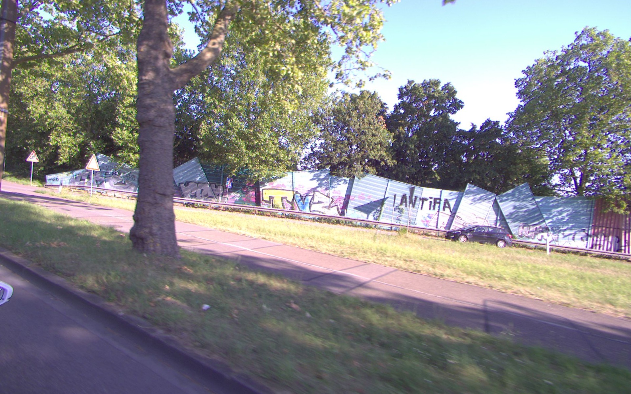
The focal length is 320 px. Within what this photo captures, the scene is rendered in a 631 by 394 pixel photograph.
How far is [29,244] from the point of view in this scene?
220 inches

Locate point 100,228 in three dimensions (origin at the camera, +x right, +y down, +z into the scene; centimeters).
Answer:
(-627, 62, 940)

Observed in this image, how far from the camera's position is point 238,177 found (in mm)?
30080

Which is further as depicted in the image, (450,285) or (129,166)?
(129,166)

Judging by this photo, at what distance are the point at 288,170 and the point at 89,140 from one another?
22480mm

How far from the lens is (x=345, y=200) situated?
96.1 feet

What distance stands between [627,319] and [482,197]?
23.5 meters

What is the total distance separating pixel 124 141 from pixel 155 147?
28.3m

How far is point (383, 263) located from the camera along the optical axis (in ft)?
31.3

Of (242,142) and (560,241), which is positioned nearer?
(242,142)

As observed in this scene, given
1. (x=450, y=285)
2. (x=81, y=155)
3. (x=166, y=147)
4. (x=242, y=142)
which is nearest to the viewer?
(x=166, y=147)

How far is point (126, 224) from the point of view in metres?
11.5

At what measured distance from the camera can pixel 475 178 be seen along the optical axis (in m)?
29.0

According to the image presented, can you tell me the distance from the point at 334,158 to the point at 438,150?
39.4 feet

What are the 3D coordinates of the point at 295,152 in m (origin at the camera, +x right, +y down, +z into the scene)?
(-2.11, -4.95, 31.43)

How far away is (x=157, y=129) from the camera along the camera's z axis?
17.1 feet

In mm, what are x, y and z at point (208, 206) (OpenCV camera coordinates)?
(-10061, 6, 30086)

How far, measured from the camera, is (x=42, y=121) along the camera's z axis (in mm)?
32268

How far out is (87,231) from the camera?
27.7 feet

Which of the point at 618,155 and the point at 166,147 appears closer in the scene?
the point at 166,147

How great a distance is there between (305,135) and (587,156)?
24.4m

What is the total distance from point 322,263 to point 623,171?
30.3m

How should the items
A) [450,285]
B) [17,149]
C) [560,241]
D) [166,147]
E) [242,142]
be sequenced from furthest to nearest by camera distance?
1. [17,149]
2. [560,241]
3. [242,142]
4. [450,285]
5. [166,147]
